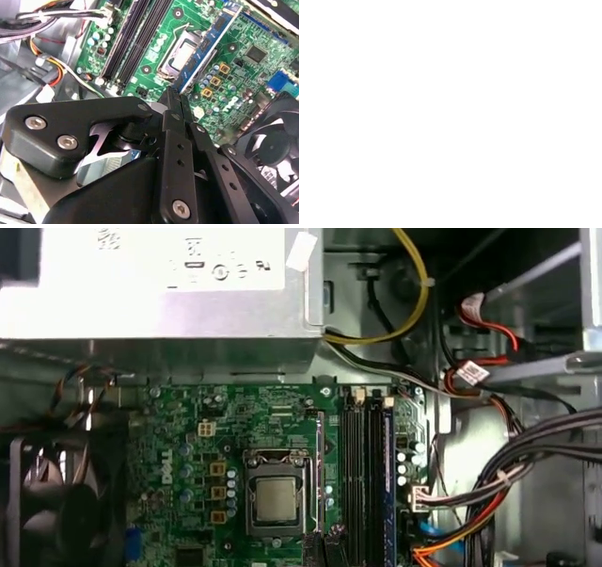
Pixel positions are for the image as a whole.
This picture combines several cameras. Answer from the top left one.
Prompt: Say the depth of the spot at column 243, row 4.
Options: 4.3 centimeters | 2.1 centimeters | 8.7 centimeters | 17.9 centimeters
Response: 17.9 centimeters

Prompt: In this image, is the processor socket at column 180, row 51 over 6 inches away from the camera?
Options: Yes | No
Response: Yes

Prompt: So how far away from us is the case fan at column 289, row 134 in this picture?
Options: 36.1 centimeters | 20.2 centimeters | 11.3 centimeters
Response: 20.2 centimeters

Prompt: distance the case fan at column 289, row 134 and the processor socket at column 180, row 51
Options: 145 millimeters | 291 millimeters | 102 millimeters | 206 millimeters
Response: 145 millimeters

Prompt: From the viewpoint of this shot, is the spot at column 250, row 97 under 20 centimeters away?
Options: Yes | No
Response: No

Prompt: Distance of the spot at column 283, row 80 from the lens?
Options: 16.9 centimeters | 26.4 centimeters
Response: 26.4 centimeters

